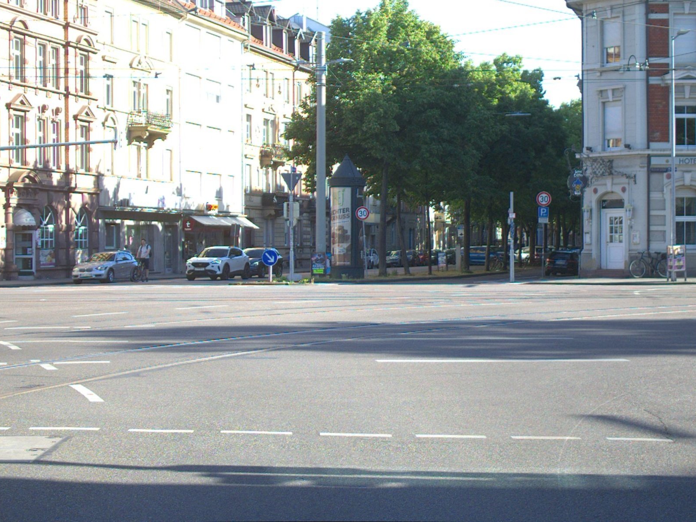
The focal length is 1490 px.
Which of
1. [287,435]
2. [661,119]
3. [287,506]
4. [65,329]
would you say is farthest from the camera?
[661,119]

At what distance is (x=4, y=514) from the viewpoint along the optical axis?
771 centimetres

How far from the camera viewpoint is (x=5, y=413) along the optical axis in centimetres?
1185

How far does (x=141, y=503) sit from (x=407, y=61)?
2492 inches

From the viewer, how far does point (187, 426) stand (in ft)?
36.7

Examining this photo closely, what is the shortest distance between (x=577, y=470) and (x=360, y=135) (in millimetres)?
59339

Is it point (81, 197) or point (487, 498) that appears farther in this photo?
point (81, 197)

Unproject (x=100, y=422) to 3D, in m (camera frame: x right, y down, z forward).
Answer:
(-1.88, 1.22, 11.30)

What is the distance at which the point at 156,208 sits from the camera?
7949 cm

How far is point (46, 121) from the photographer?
229ft

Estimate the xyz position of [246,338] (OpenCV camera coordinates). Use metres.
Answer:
(-1.39, 1.06, 20.43)

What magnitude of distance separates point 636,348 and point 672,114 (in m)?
40.3

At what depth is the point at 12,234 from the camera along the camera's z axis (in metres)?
66.8

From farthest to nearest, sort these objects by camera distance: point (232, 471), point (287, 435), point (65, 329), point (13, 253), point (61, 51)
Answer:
1. point (61, 51)
2. point (13, 253)
3. point (65, 329)
4. point (287, 435)
5. point (232, 471)

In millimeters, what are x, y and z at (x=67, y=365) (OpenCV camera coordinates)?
(-3057, 1131, 16197)

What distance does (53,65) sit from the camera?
71.0 metres

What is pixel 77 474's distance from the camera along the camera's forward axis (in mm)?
8950

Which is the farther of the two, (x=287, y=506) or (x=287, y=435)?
(x=287, y=435)

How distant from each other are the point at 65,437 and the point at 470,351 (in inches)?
345

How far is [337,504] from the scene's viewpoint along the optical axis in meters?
8.28

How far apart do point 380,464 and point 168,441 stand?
171 cm

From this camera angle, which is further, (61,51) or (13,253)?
(61,51)

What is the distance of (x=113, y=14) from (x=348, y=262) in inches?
822
